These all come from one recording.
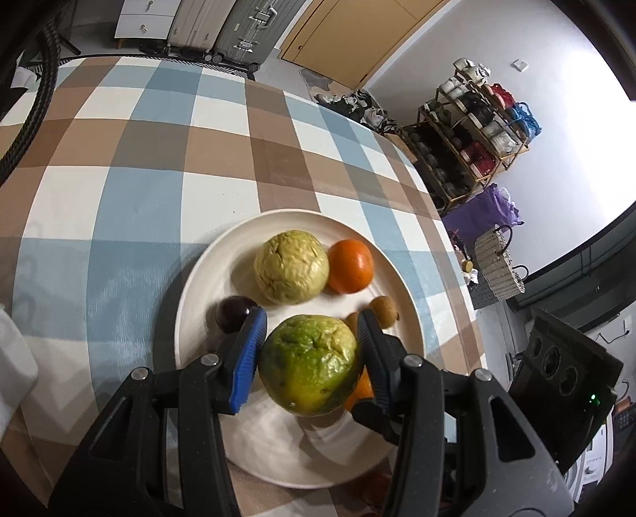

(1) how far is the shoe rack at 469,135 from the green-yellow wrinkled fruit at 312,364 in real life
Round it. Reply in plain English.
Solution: 214 centimetres or so.
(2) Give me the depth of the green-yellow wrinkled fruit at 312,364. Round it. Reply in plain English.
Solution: Close to 9 centimetres.
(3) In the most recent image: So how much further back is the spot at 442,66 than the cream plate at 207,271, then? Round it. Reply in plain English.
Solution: The spot at 442,66 is 172 centimetres farther back.
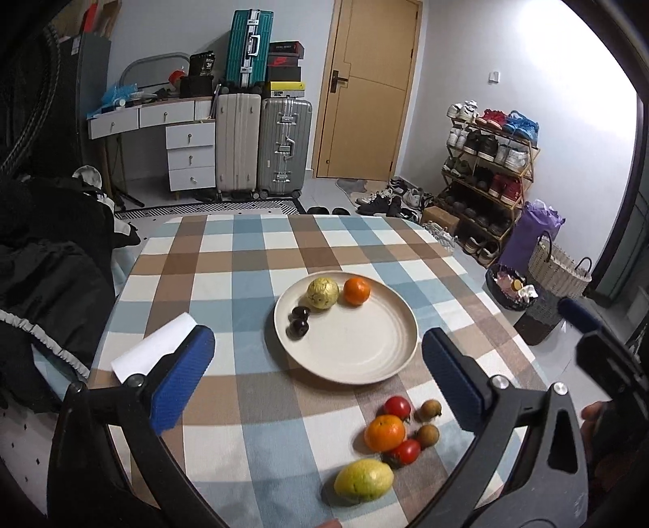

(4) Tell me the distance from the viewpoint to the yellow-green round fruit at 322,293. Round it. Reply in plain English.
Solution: It's 41 centimetres away.
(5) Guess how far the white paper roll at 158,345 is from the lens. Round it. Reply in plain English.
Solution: It's about 28 centimetres away.
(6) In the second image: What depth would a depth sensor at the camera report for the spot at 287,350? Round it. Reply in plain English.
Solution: Looks like 34 centimetres.
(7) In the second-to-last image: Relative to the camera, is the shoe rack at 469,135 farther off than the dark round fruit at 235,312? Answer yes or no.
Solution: Yes.
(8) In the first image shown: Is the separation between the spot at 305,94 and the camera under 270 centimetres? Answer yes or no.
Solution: Yes.
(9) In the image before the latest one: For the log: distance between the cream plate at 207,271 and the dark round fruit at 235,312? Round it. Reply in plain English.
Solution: It comes to 3 centimetres.
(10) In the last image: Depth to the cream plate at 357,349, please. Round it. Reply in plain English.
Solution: Approximately 38 centimetres.
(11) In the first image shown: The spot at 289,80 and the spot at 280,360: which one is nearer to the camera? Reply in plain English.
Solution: The spot at 280,360 is the nearer one.
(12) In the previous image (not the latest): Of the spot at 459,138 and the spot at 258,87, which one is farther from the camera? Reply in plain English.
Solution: The more distant is the spot at 459,138.
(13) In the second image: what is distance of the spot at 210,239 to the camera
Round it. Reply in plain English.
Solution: Close to 58 centimetres.
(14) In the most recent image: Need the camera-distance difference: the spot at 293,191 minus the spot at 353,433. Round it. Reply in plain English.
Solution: About 198 centimetres further away.
